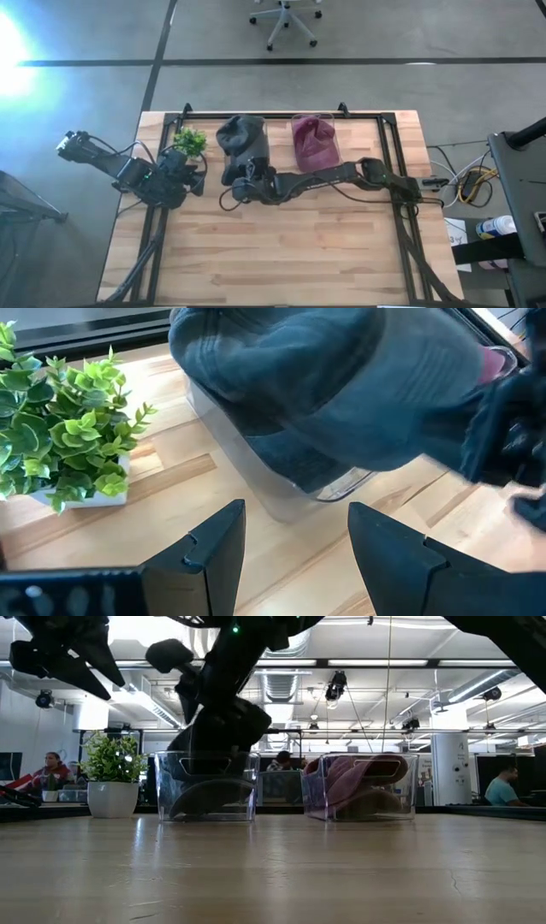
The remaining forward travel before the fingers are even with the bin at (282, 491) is 0.206 metres.
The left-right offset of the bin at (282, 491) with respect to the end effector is 0.003 metres to the left.
